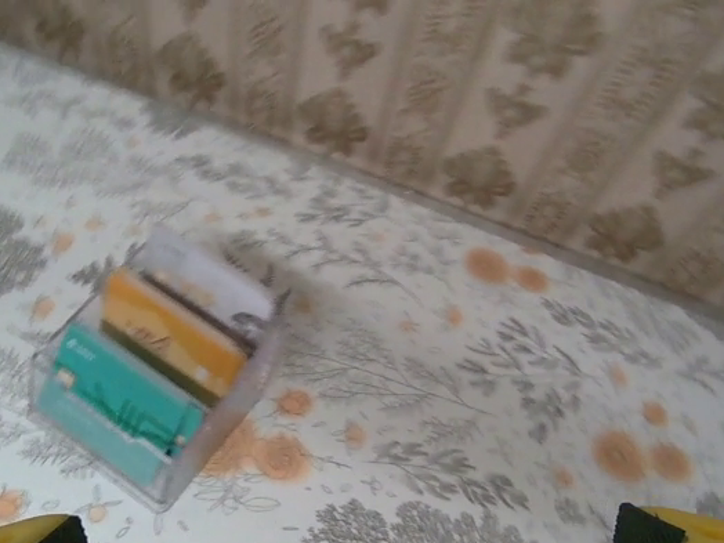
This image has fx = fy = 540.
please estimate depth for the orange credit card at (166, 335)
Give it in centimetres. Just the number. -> 30.9
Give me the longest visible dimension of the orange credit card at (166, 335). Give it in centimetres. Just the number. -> 9.3
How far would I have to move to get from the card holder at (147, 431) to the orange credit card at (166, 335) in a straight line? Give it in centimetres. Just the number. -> 5.5
